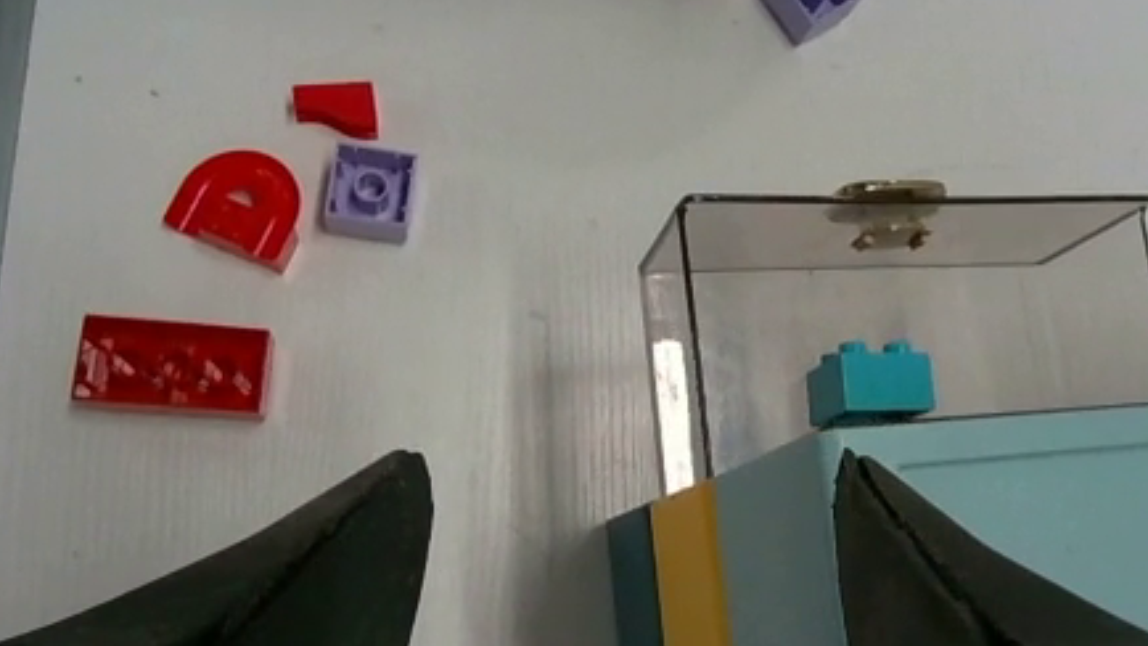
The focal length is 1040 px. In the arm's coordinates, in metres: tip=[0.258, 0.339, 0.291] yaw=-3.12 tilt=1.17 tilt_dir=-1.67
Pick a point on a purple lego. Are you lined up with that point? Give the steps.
Purple lego: pixel (371, 191)
Spot straight below the gripper: (472, 585)
Offset right in the image ≈ -0.051 m
Offset up in the image ≈ 0.154 m
Image right, in the arm's axes = (cos(yaw), sin(yaw)) = (cos(-3.12), sin(-3.12)) = (-1.000, -0.022)
Image up, in the arm's axes = (-sin(yaw), cos(yaw)) = (0.022, -1.000)
Move = offset right × image right + offset up × image up = -0.051 × (-1.000, -0.022) + 0.154 × (0.022, -1.000) = (0.054, -0.153) m
Goal = tip + move = (0.258, 0.339) + (0.054, -0.153) = (0.312, 0.186) m
Distance to move = √(0.054² + (-0.153)²) = 0.162 m
Lined up (within 0.02 m)? 0.162 ≥ 0.02, so no
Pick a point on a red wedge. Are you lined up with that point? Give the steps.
Red wedge: pixel (337, 109)
Spot straight below the gripper: (472, 585)
Offset right in the image ≈ -0.067 m
Offset up in the image ≈ 0.185 m
Image right, in the arm's axes = (cos(yaw), sin(yaw)) = (cos(-3.12), sin(-3.12)) = (-1.000, -0.022)
Image up, in the arm's axes = (-sin(yaw), cos(yaw)) = (0.022, -1.000)
Move = offset right × image right + offset up × image up = -0.067 × (-1.000, -0.022) + 0.185 × (0.022, -1.000) = (0.071, -0.184) m
Goal = tip + move = (0.258, 0.339) + (0.071, -0.184) = (0.329, 0.155) m
Distance to move = √(0.071² + (-0.184)²) = 0.197 m
Lined up (within 0.02 m)? 0.197 ≥ 0.02, so no
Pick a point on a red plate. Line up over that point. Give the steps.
Red plate: pixel (175, 364)
Spot straight below the gripper: (472, 585)
Offset right in the image ≈ -0.113 m
Offset up in the image ≈ 0.074 m
Image right, in the arm's axes = (cos(yaw), sin(yaw)) = (cos(-3.12), sin(-3.12)) = (-1.000, -0.022)
Image up, in the arm's axes = (-sin(yaw), cos(yaw)) = (0.022, -1.000)
Move = offset right × image right + offset up × image up = -0.113 × (-1.000, -0.022) + 0.074 × (0.022, -1.000) = (0.115, -0.072) m
Goal = tip + move = (0.258, 0.339) + (0.115, -0.072) = (0.373, 0.267) m
Distance to move = √(0.115² + (-0.072)²) = 0.136 m
Lined up before the move (within 0.02 m)? 0.136 ≥ 0.02, so no
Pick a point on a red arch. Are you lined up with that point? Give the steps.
Red arch: pixel (234, 202)
Spot straight below the gripper: (472, 585)
Offset right in the image ≈ -0.102 m
Offset up in the image ≈ 0.141 m
Image right, in the arm's axes = (cos(yaw), sin(yaw)) = (cos(-3.12), sin(-3.12)) = (-1.000, -0.022)
Image up, in the arm's axes = (-sin(yaw), cos(yaw)) = (0.022, -1.000)
Move = offset right × image right + offset up × image up = -0.102 × (-1.000, -0.022) + 0.141 × (0.022, -1.000) = (0.105, -0.139) m
Goal = tip + move = (0.258, 0.339) + (0.105, -0.139) = (0.363, 0.200) m
Distance to move = √(0.105² + (-0.139)²) = 0.174 m
Lined up (within 0.02 m)? 0.174 ≥ 0.02, so no
